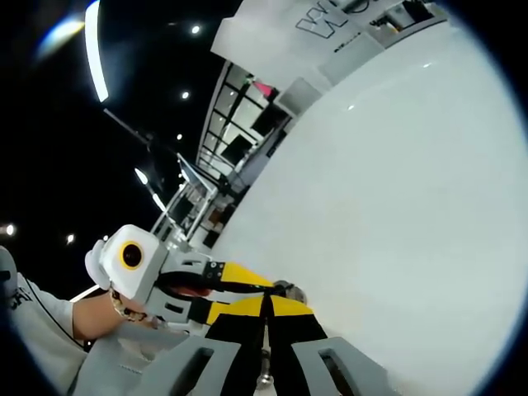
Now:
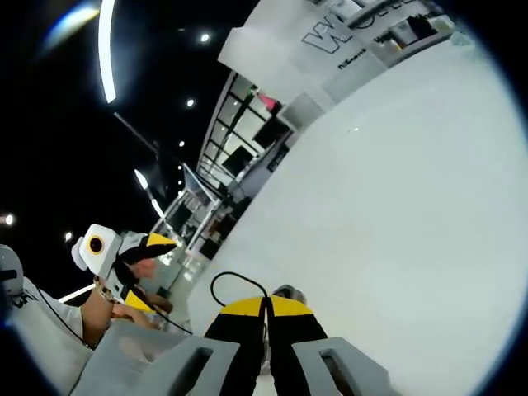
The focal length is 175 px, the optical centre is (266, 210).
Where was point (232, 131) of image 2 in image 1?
[230, 121]
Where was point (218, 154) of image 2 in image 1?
[217, 145]
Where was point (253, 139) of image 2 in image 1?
[251, 127]
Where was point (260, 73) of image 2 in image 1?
[255, 62]
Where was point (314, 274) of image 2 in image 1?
[314, 267]
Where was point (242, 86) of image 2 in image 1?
[237, 75]
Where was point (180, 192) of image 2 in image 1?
[181, 185]
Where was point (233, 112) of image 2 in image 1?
[230, 102]
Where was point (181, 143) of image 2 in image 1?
[179, 137]
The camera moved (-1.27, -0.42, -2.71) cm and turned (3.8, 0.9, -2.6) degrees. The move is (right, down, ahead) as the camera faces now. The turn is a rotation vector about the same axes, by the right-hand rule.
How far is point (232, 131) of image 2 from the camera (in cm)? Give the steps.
In image 1: (230, 121)
Lens distortion: too large to triangulate
Estimated depth: about 391.4 cm
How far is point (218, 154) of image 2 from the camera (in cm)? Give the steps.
In image 1: (217, 145)
Lens distortion: too large to triangulate
Estimated depth: about 480.1 cm
